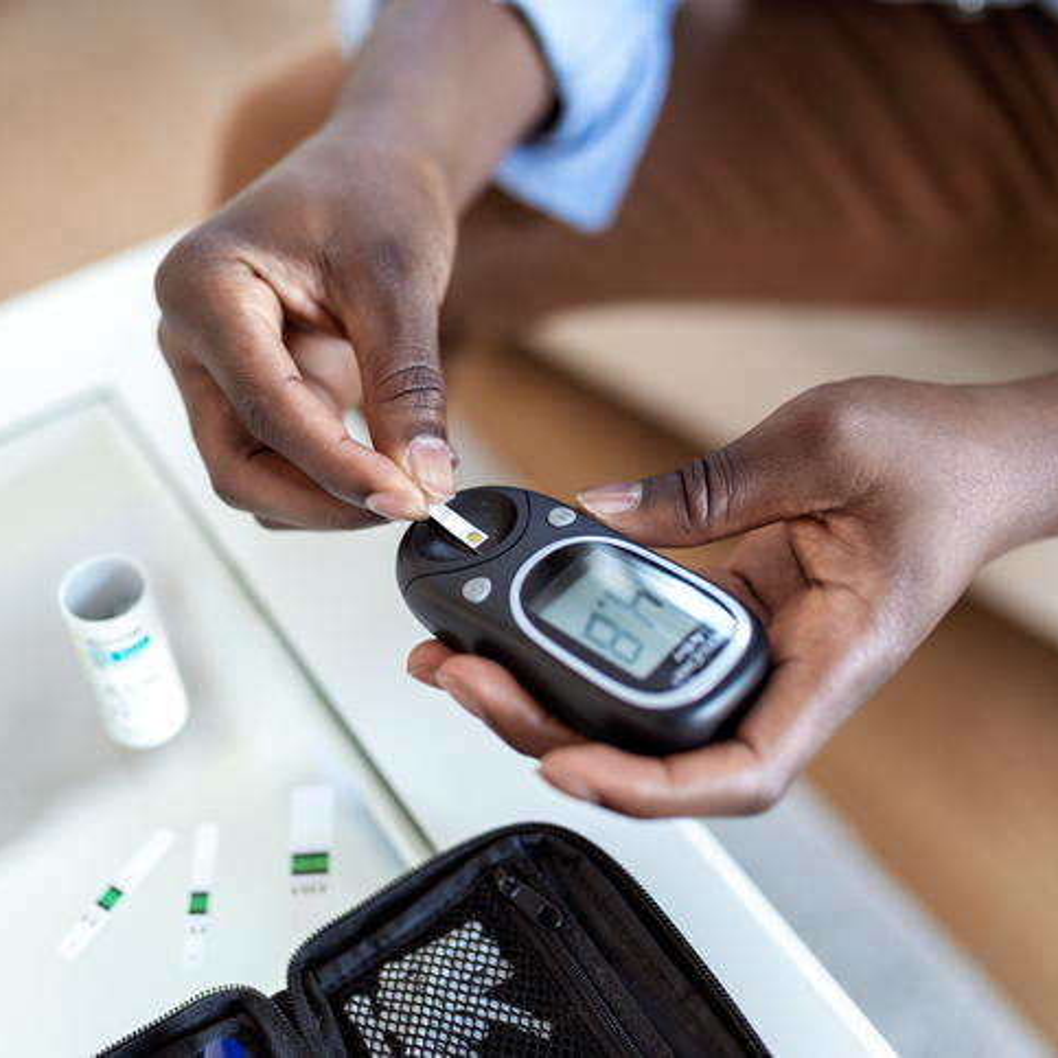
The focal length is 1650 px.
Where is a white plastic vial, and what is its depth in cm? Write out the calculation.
Position in the image: (123, 649)
Endpoints: (90, 557), (156, 745)
Size in pixels = sqrt((156 - 90)^2 + (745 - 557)^2) = 199 px
True size ≈ 5.3 cm
Distance = focal length * true size / size in pixels = 1650 * 5.3 / 199 = 43.9 cm
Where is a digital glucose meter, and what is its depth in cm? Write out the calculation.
Position in the image: (585, 621)
Endpoints: (406, 533), (752, 699)
Size in pixels = sqrt((752 - 406)^2 + (699 - 533)^2) = 384 px
True size ≈ 8.5 cm
Distance = focal length * true size / size in pixels = 1650 * 8.5 / 384 = 36.5 cm
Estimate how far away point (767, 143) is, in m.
0.559
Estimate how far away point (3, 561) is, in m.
0.499
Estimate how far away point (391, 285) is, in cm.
40.9
